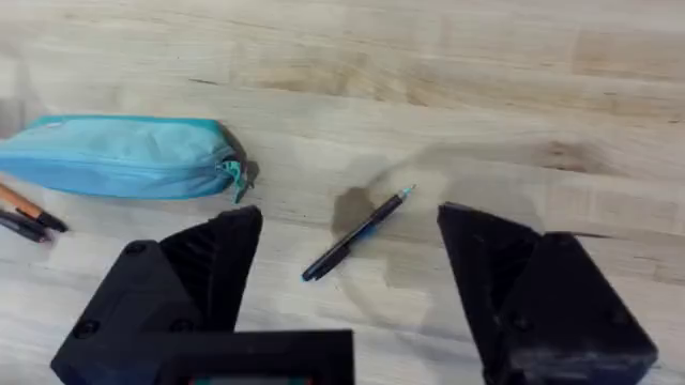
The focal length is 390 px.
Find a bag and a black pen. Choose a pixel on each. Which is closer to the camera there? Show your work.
Bag: at (124, 156), depth ≈ 33.3 cm
Black pen: at (334, 256), depth ≈ 39.2 cm
Depths: 33.3 < 39.2
Answer: bag
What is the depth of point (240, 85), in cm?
41.1
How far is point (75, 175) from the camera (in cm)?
36.2
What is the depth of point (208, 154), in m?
0.36
